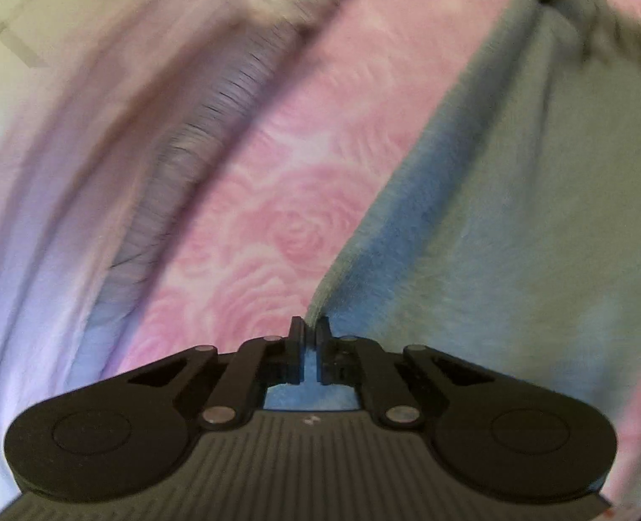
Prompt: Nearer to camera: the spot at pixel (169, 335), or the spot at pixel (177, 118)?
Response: the spot at pixel (169, 335)

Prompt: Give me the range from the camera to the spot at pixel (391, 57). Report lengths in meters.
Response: 0.311 m

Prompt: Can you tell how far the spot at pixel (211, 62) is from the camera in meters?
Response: 0.321 m

